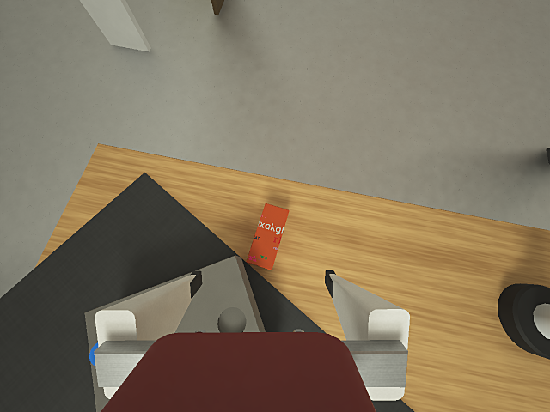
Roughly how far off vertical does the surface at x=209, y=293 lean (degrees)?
roughly 90 deg
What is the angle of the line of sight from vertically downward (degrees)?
roughly 17 deg
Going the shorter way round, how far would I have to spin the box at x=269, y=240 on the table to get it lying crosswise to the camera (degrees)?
roughly 73 deg
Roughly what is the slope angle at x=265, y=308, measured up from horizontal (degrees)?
roughly 0 deg
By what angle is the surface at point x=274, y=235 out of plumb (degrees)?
roughly 90 deg
